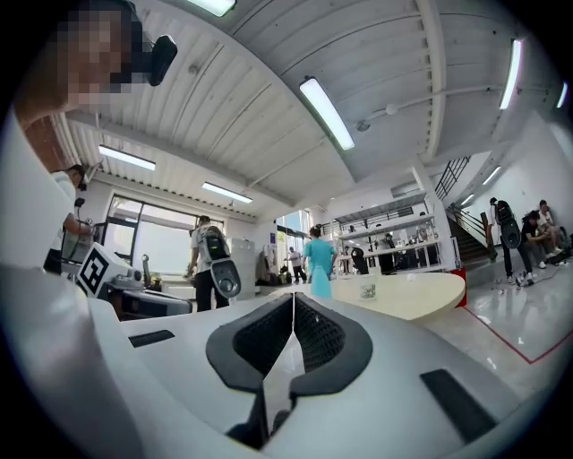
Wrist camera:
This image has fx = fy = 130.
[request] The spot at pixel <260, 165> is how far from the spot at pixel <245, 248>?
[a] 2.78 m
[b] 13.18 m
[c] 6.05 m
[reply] [a] 2.78 m
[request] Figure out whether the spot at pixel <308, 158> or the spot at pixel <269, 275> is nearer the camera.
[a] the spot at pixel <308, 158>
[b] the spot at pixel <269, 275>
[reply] [a] the spot at pixel <308, 158>
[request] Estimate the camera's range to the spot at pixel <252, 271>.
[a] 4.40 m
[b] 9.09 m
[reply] [a] 4.40 m
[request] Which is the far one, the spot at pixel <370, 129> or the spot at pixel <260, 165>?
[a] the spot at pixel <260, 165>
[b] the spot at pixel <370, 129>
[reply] [a] the spot at pixel <260, 165>
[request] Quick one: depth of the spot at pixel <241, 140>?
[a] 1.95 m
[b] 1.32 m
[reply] [a] 1.95 m
